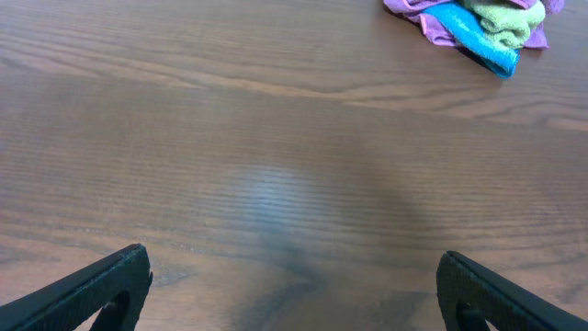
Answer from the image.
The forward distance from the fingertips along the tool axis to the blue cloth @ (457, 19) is 34cm.
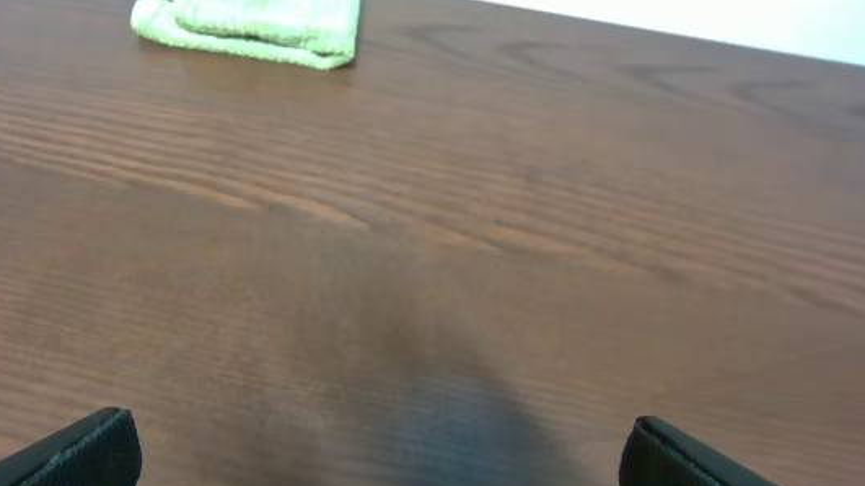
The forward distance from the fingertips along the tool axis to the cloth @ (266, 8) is 38cm.
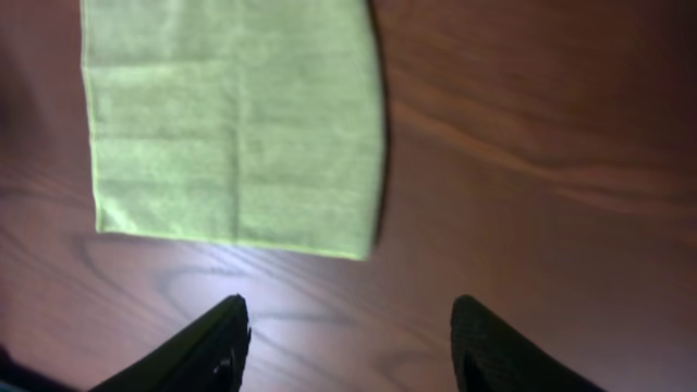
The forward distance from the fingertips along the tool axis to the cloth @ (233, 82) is 26cm.
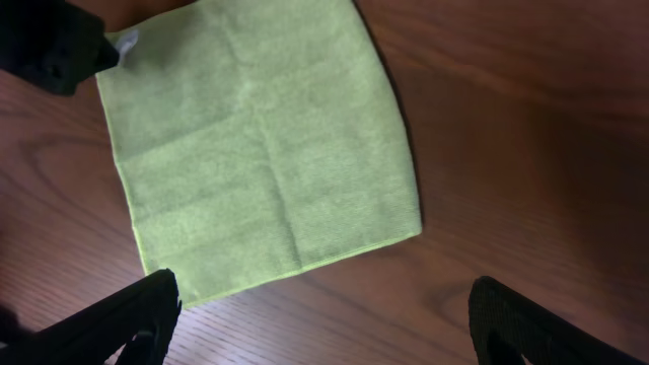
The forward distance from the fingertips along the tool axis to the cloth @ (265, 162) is 23cm.
